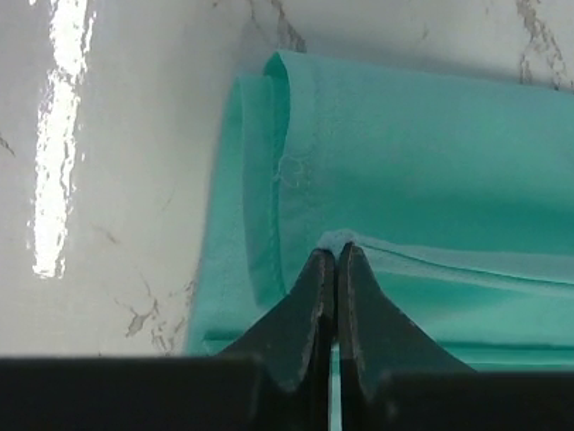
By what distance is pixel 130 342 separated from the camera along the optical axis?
229 millimetres

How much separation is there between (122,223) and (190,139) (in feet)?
0.131

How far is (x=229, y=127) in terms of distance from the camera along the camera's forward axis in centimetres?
19.7

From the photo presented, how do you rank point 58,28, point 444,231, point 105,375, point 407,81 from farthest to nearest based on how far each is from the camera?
1. point 444,231
2. point 407,81
3. point 58,28
4. point 105,375

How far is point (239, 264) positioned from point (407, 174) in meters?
0.073

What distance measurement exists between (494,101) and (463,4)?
0.038 meters

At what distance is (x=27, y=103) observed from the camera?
0.182 metres

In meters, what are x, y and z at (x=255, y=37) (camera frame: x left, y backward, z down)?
(0.011, -0.186, -0.060)

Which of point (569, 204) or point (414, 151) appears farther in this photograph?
point (569, 204)

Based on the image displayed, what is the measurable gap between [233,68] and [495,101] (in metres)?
0.099

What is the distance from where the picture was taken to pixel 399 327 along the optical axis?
0.090 meters

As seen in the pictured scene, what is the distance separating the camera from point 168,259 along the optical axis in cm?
21.6

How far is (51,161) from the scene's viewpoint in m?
0.191

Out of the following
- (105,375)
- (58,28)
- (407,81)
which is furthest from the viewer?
(407,81)

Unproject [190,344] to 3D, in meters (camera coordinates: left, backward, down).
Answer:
(0.039, -0.233, 0.052)

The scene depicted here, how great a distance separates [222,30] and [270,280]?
0.303ft

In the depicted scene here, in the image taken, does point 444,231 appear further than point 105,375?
Yes

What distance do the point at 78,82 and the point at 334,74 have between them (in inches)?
3.25

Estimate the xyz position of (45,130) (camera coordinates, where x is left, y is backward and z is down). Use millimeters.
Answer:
(78, -186, -28)

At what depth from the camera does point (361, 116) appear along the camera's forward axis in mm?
190

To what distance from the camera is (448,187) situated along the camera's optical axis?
208 millimetres

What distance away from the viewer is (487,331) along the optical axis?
0.856 feet
